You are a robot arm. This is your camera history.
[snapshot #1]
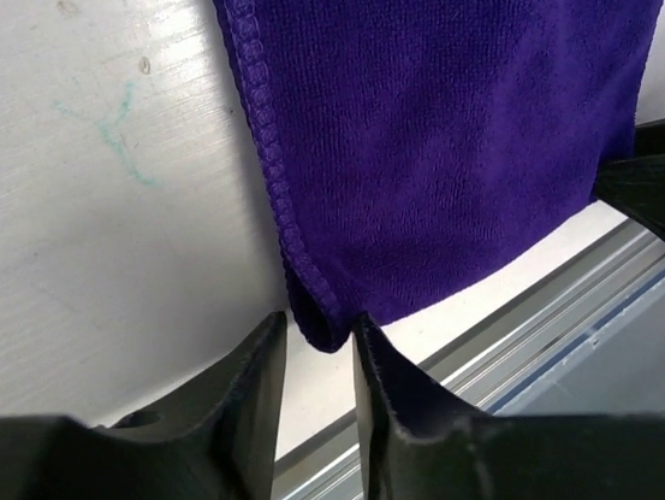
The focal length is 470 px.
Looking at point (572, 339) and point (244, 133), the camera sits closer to point (244, 133).
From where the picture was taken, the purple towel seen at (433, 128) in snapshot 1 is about thirteen centimetres away.
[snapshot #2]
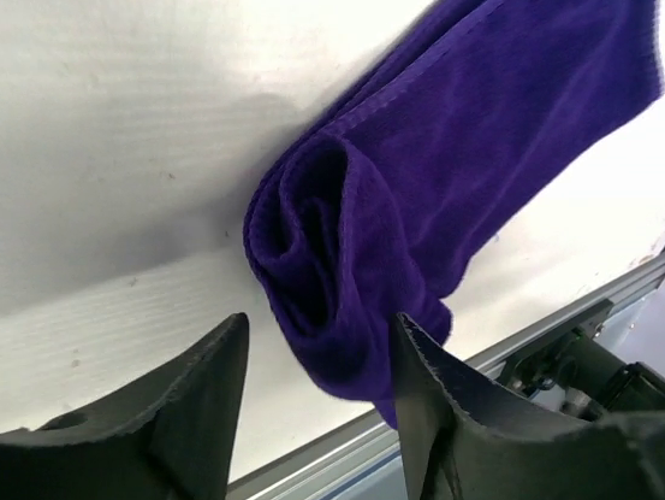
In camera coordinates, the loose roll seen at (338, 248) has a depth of fifteen centimetres.
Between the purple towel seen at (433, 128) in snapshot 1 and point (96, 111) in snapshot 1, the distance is nine centimetres.
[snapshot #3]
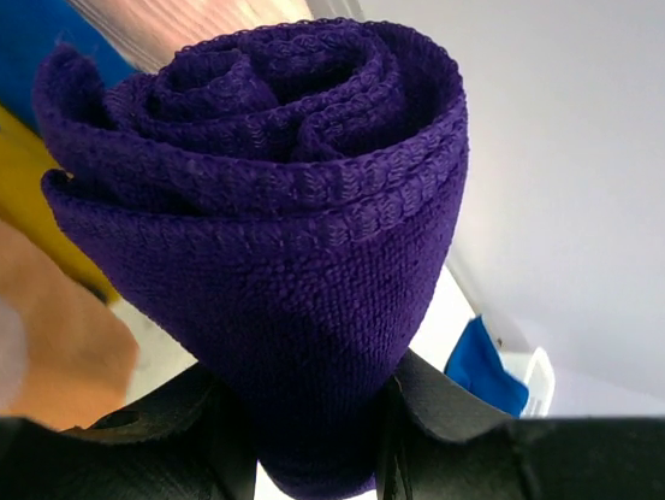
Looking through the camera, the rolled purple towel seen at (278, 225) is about six centimetres away.
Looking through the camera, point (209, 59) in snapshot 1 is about ten centimetres away.
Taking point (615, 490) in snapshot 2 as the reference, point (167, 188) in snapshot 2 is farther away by eleven centimetres.
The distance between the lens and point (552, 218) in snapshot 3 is forty-three centimetres.
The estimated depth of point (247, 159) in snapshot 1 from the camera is twelve centimetres.
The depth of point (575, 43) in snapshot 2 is twenty-one centimetres.
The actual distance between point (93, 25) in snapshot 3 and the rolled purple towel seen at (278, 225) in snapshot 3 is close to seventeen centimetres.
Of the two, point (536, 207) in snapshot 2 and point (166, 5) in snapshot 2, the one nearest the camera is point (166, 5) in snapshot 2.
